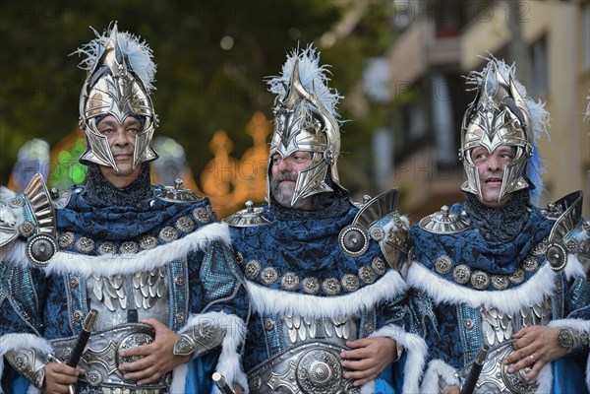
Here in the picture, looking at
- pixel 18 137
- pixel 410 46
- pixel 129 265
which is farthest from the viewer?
pixel 410 46

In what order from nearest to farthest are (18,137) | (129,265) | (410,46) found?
(129,265) < (18,137) < (410,46)

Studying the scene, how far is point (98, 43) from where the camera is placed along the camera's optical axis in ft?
50.0

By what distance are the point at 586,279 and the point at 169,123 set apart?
20.2 metres

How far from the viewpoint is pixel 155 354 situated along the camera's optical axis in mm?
14172

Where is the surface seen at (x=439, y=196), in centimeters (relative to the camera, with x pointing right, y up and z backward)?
(302, 1, -5589)

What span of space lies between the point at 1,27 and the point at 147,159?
1689 centimetres

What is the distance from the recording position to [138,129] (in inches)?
582

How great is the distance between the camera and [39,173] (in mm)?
14843

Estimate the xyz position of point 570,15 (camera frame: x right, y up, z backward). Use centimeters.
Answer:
(395, 260, -3811)

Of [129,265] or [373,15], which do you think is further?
[373,15]

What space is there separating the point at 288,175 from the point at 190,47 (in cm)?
1855

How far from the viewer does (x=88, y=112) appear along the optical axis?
14.7 metres

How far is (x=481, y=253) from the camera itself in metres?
15.0

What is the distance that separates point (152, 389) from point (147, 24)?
1861cm

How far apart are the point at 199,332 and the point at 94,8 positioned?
17.7 m

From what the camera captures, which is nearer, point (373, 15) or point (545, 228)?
point (545, 228)

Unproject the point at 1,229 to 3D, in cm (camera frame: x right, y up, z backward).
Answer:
(-159, -17, -1439)

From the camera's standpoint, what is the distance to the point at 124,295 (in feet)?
47.4

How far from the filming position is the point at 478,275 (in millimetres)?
14943

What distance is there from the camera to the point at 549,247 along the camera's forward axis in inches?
591

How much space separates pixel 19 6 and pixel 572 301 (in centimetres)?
1724
